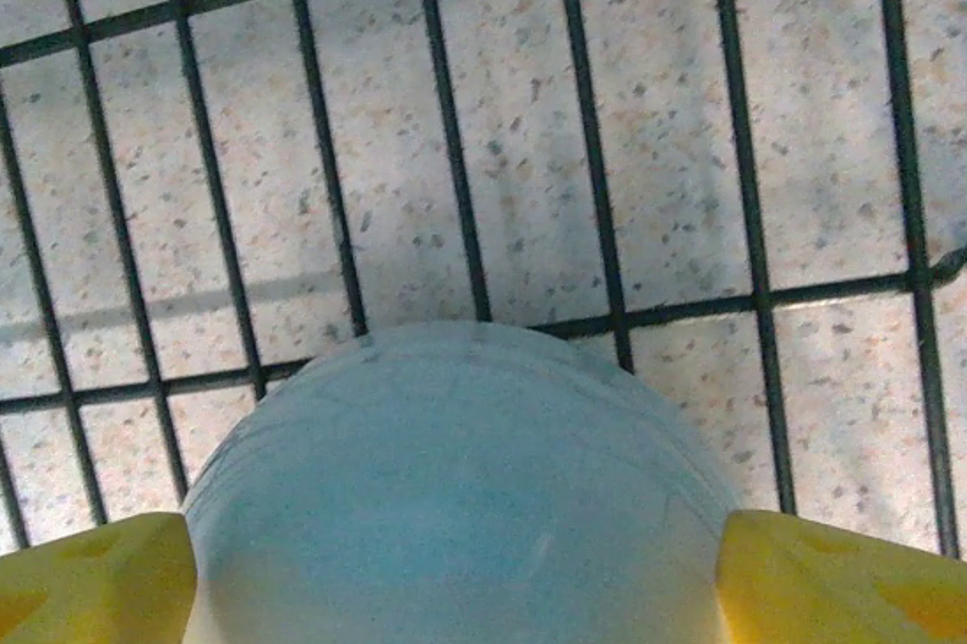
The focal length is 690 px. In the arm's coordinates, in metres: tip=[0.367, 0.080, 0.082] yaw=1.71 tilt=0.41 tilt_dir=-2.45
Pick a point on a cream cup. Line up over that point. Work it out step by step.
Cream cup: at (442, 445)
Spot straight below the gripper: (454, 547)
Error right in the image ≈ -0.002 m
Error up in the image ≈ 0.011 m
Image right, in the arm's axes = (cos(yaw), sin(yaw)) = (cos(1.71), sin(1.71)) = (-0.139, 0.990)
Image up, in the arm's axes = (-sin(yaw), cos(yaw)) = (-0.990, -0.139)
Move = error right * image right + error up * image up = -0.002 * (-0.139, 0.990) + 0.011 * (-0.990, -0.139) = (-0.011, -0.004) m
Target = tip + move = (0.367, 0.080) + (-0.011, -0.004) = (0.356, 0.076) m
Distance to move = sqrt((-0.011)^2 + (-0.004)^2) = 0.012 m
Lined up before the move (within 0.02 m)? 0.012 < 0.02, so yes
